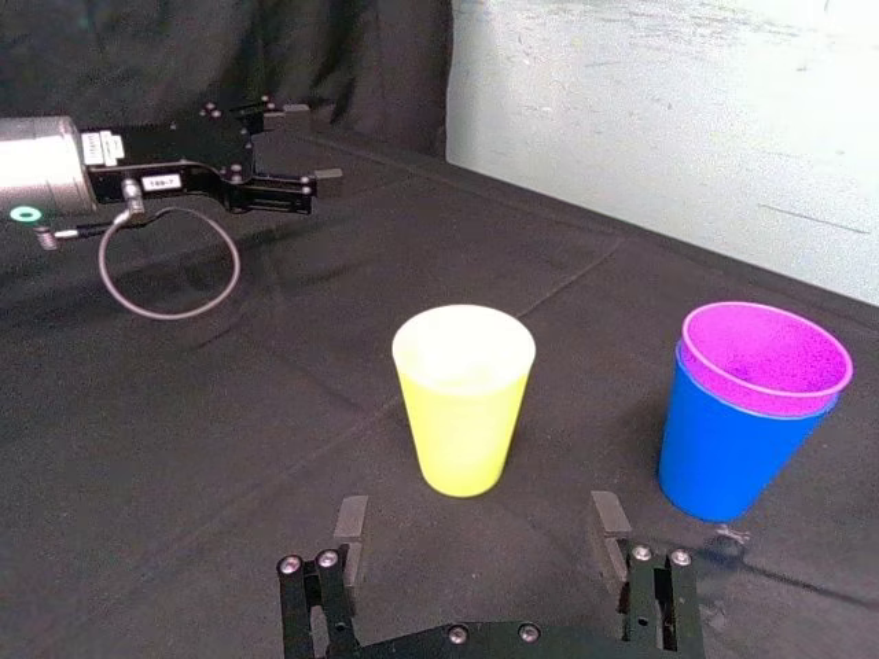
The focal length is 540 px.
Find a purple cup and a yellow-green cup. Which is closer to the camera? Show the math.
Purple cup: pixel (761, 360), depth ≈ 25.8 cm
Yellow-green cup: pixel (464, 398), depth ≈ 21.9 cm
Depths: 21.9 < 25.8
Answer: yellow-green cup
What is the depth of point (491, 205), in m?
0.570
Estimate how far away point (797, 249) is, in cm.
67.1
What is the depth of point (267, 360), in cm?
36.7
